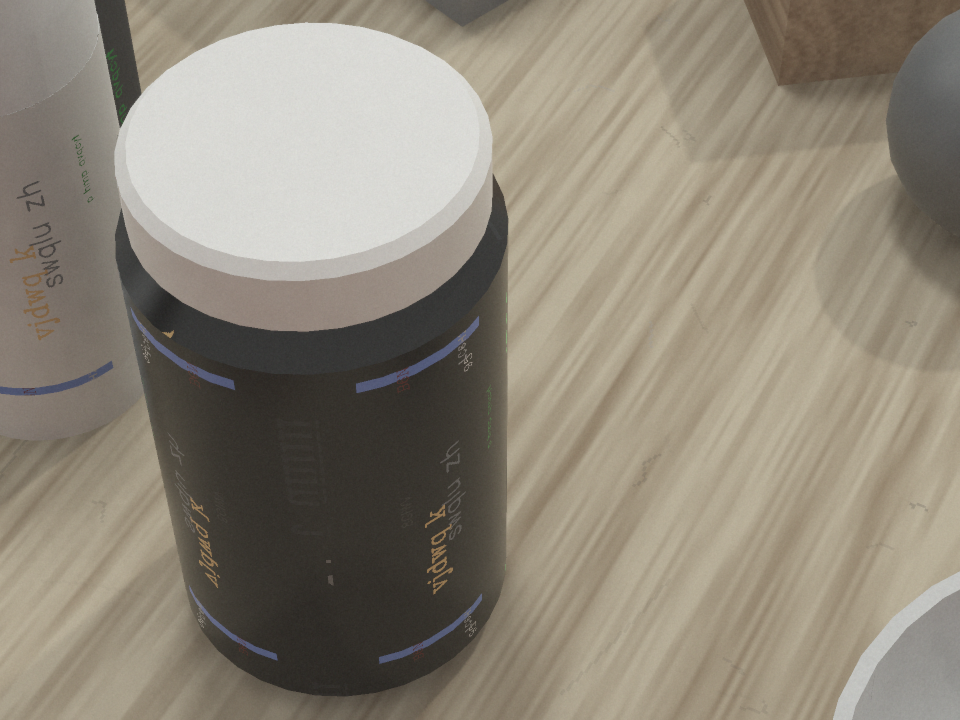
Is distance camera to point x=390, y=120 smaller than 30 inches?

yes

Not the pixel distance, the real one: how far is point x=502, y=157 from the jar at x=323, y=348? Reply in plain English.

Around 7.3 inches.

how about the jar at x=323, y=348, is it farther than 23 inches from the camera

no

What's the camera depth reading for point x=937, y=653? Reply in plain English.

The camera is 13.4 inches from point x=937, y=653.

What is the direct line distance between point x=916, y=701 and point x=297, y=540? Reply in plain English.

~4.4 inches

